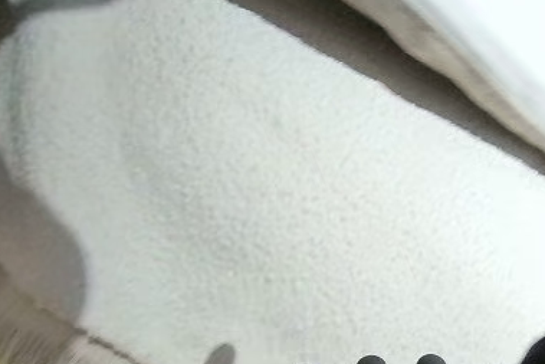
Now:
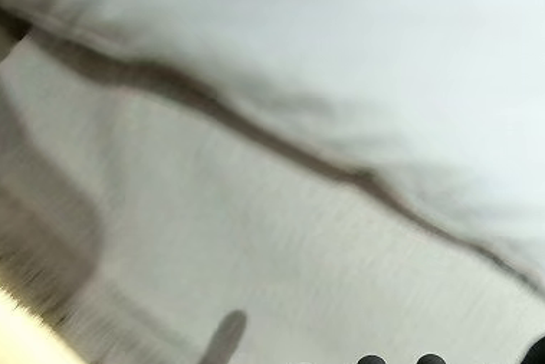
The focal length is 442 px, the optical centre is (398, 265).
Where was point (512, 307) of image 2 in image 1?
[475, 288]
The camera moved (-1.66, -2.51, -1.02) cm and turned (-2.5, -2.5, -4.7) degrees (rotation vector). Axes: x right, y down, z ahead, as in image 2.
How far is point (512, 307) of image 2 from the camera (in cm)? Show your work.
Same point in image 1: (475, 288)
Lens distortion: small
Corrected for the turn = (475, 288) rotated by (2.5, 2.5, 4.7) degrees = (493, 276)
Disparity in y = 276 - 307 = -31 px
Pixels from centre = 276 - 265 = 11 px
Depth = (focal length * move down - pixels from centre * move ahead) / disparity = (442 * (-2.51) - 11 * (-1.02)) / (-31) = (-1109.42 - (-11.22)) / (-31) = -1098.2 / (-31) = 35.4 cm
